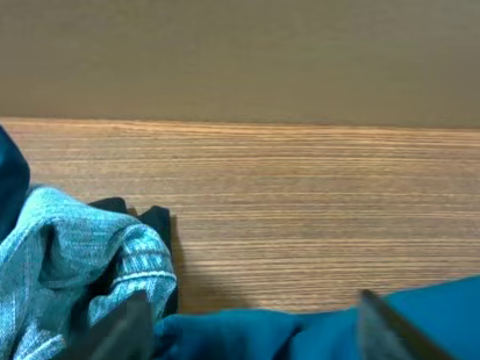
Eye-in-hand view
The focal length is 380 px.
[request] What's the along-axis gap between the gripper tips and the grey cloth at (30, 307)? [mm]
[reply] About 10 mm.
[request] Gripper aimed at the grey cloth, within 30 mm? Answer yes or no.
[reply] No.
